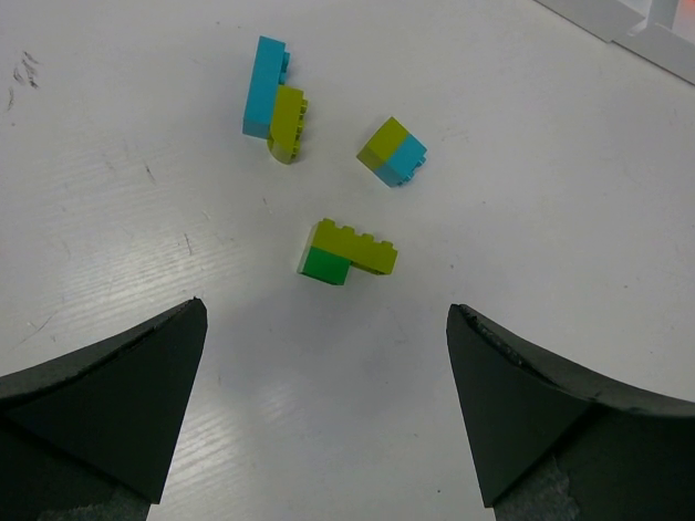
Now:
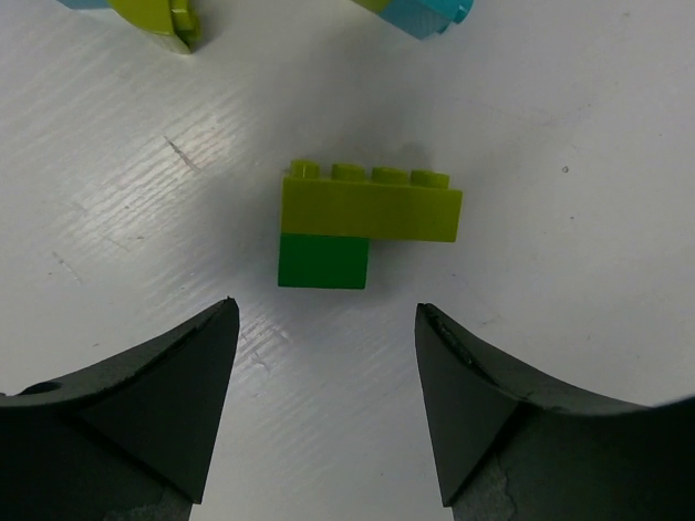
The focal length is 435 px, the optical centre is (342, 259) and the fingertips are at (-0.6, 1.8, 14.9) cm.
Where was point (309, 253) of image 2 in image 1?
[321, 259]
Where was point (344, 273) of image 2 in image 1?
[335, 274]
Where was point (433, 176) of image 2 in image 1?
[385, 242]
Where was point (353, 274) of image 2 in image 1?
[339, 277]
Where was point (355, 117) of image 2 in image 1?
[354, 211]
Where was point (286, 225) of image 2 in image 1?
[314, 242]
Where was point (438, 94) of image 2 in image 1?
[393, 212]
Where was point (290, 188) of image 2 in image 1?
[321, 226]
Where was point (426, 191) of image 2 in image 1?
[382, 246]
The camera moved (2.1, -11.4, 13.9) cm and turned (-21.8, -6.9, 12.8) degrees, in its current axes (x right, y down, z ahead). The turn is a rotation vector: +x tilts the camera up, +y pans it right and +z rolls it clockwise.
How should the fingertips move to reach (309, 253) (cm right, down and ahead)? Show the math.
In image 1: (321, 259)
Lens distortion: small
Corrected for the turn = (321, 259) rotated by (21.8, 6.9, -12.8) degrees = (355, 85)
Parallax in y = 85 - 253 = -168 px
Pixels from centre = 85 - 259 = -174 px
Depth = (focal length * move down - pixels from centre * move ahead) / parallax = (435 * (-11.4) - (-174) * 13.9) / (-168) = (-4959 - (-2418.6)) / (-168) = -2540.4 / (-168) = 15.1 cm
Right of the camera = (x - centre x) * depth / focal length = (309 - 342) * 15.1 / 435 = -1.1 cm
Down from the camera = (y - centre y) * depth / focal length = (253 - 259) * 15.1 / 435 = -0.2 cm
From the fingertips = (right, down, depth) - fingertips = (-1.1, -0.2, 15.1) - (-0.6, 1.8, 14.9) = (-0.5, -2.0, 0.2) cm
Between the fingers? no
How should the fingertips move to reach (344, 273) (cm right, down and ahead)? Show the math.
In image 1: (335, 274)
Lens distortion: small
Corrected for the turn = (335, 274) rotated by (21.8, 6.9, -12.8) degrees = (373, 98)
Parallax in y = 98 - 273 = -175 px
Pixels from centre = 98 - 259 = -161 px
Depth = (focal length * move down - pixels from centre * move ahead) / parallax = (435 * (-11.4) - (-161) * 13.9) / (-175) = (-4959 - (-2237.9)) / (-175) = -2721.1 / (-175) = 15.5 cm
Right of the camera = (x - centre x) * depth / focal length = (344 - 342) * 15.5 / 435 = 0.1 cm
Down from the camera = (y - centre y) * depth / focal length = (273 - 259) * 15.5 / 435 = 0.5 cm
From the fingertips = (right, down, depth) - fingertips = (0.1, 0.5, 15.5) - (-0.6, 1.8, 14.9) = (0.7, -1.3, 0.6) cm
Between the fingers? maybe
